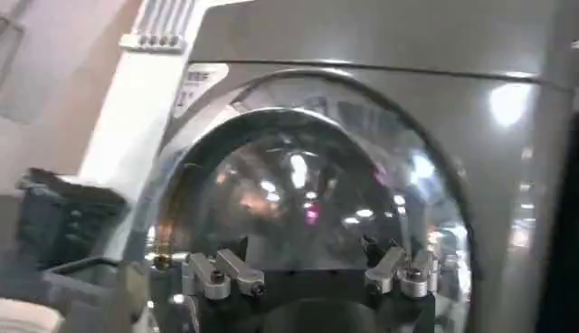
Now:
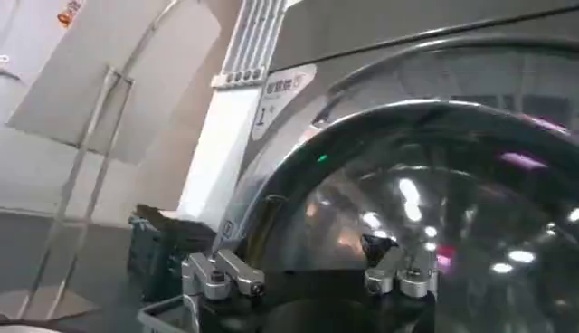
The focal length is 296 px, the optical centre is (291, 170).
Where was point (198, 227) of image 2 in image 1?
[105, 193]
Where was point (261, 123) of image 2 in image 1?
[181, 104]
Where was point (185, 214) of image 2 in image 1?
[90, 179]
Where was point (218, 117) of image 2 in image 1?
[129, 79]
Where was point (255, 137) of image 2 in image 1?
[175, 116]
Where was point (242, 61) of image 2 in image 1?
[157, 22]
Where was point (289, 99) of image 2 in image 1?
[206, 88]
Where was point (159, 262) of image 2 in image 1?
[59, 229]
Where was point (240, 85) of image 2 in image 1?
[155, 50]
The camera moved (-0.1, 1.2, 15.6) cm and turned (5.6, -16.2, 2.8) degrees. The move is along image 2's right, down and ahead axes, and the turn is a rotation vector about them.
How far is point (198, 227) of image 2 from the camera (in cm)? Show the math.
Same point in image 1: (105, 193)
Lens distortion: small
Without the rotation = (105, 193) rotated by (-5.6, 16.2, -2.8) degrees = (207, 224)
Shift in x = 207 - 198 = 9 px, too small to triangulate
Estimated depth ≈ 170.7 cm
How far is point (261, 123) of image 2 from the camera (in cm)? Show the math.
Same point in image 1: (181, 104)
Lens distortion: small
Without the rotation = (181, 104) rotated by (-5.6, 16.2, -2.8) degrees = (268, 140)
Shift in y = 140 - 123 = 17 px
Pixels from centre = 140 - 170 = -30 px
Depth = (focal length · move down - pixels from centre · move ahead) / shift = (296 · 1.2 - (-30) · 15.6) / 17 = (355.2 - (-468)) / 17 = 823.2 / 17 = 48.4 cm
